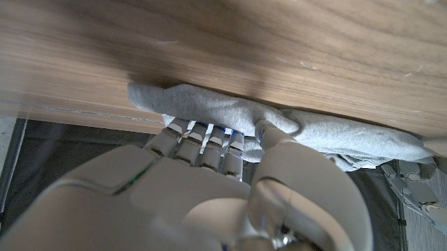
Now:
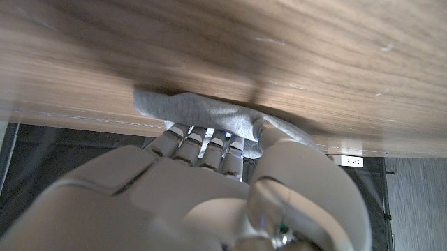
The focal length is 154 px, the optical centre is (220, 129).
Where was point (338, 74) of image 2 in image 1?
[361, 45]
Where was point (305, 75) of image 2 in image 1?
[320, 48]
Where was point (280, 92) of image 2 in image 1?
[289, 74]
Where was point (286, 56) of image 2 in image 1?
[298, 19]
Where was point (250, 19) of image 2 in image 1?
out of view
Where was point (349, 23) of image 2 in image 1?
out of view
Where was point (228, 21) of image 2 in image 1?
out of view
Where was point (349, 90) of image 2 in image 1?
[372, 70]
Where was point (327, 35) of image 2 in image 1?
out of view
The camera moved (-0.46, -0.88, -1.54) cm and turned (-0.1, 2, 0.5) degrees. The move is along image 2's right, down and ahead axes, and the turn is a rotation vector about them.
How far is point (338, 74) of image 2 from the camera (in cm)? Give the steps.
Same point in image 1: (361, 45)
Lens distortion: small, but non-square pixels can throw off triangulation
Estimated depth ≈ 10.0 cm
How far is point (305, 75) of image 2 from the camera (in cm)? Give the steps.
Same point in image 1: (320, 48)
Lens distortion: small, but non-square pixels can throw off triangulation
Estimated depth ≈ 10.4 cm
